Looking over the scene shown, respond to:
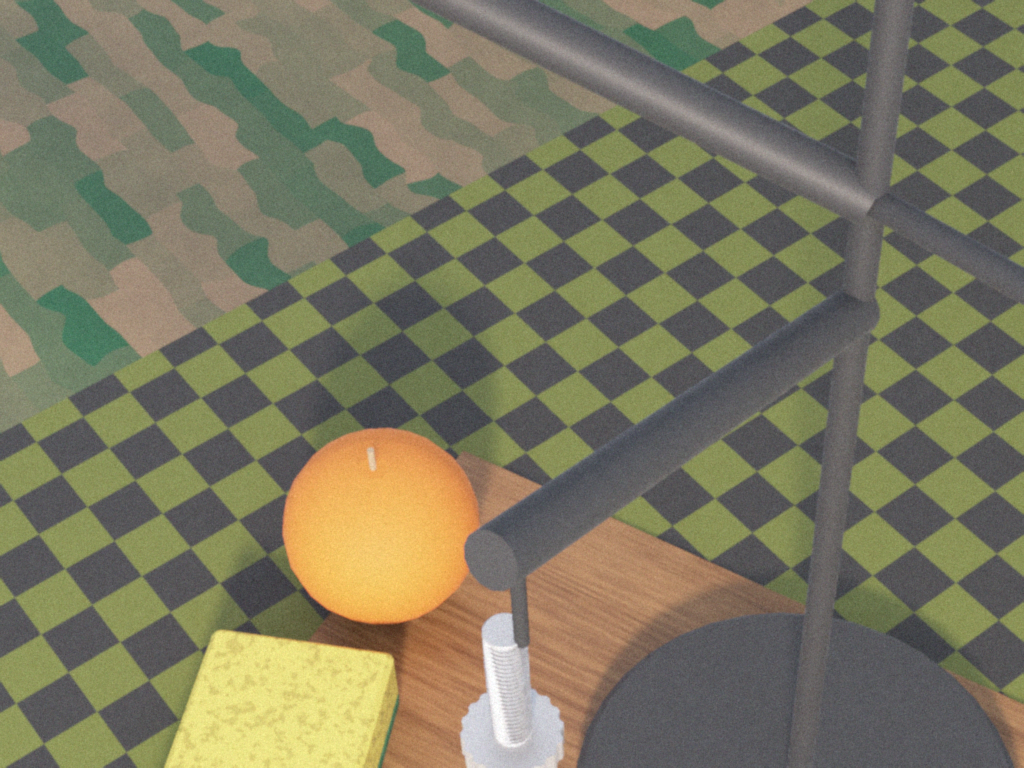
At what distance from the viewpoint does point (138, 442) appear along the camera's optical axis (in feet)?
2.73

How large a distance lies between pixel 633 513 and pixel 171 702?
0.20m

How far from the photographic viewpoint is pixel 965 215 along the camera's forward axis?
0.91m

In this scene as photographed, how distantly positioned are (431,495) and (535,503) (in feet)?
1.06

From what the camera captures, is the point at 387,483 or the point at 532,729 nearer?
the point at 532,729

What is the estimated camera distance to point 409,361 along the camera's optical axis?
0.86 m

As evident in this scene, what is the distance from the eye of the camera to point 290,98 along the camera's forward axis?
2035 millimetres

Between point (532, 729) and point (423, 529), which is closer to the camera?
point (532, 729)

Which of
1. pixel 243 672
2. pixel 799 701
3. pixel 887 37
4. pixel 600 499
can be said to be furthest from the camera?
pixel 243 672

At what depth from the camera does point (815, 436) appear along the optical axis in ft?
2.69

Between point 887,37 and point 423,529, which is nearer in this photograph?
point 887,37

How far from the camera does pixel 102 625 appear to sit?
0.77m

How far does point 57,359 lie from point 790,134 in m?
1.41

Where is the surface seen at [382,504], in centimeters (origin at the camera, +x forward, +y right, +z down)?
(71.8, -4.7, 4.4)

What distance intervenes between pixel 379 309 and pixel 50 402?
37.51 inches

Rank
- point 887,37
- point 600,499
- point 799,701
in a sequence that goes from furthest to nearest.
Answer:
point 799,701 > point 887,37 > point 600,499

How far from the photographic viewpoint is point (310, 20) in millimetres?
2122

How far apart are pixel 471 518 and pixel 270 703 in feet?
0.33

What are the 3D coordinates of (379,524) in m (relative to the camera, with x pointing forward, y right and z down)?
(0.716, -0.048, 0.051)

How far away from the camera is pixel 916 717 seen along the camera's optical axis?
709 millimetres

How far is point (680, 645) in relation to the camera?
0.73 meters

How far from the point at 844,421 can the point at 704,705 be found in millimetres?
208

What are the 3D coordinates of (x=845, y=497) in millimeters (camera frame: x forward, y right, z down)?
(565, 96, 33)
